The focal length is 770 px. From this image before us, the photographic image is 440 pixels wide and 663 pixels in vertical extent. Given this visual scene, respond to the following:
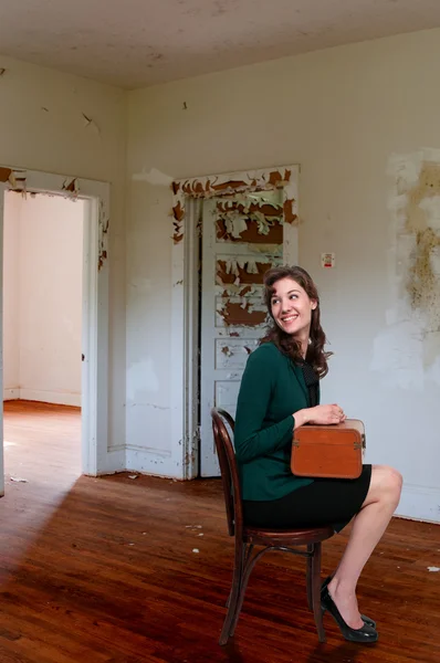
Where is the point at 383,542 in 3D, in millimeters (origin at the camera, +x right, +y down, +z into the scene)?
(868, 1121, 4113)

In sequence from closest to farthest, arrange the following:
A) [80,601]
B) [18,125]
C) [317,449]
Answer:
1. [317,449]
2. [80,601]
3. [18,125]

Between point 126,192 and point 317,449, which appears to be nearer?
point 317,449

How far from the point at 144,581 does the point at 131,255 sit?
2.89m

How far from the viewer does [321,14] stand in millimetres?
4297

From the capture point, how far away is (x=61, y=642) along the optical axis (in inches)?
111

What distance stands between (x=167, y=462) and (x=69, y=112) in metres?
2.58

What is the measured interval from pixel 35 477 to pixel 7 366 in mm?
4684

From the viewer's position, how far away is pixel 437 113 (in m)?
4.44

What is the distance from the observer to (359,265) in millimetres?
4723

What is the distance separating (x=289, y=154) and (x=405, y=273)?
1.12 m

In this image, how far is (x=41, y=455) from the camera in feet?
20.7

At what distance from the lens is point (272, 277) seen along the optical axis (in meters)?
2.77

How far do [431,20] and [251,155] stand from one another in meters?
1.40

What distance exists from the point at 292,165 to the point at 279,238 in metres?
0.83

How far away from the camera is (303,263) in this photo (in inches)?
194

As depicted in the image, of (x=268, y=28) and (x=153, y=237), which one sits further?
(x=153, y=237)

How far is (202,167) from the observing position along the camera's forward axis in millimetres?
5402

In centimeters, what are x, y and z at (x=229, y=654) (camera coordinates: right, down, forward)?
(3, 114, 273)

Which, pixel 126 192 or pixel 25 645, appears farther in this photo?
pixel 126 192

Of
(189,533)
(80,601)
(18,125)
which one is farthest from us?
(18,125)

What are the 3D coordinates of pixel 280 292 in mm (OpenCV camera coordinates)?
(213, -139, 2734)

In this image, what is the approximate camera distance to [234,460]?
8.46 feet
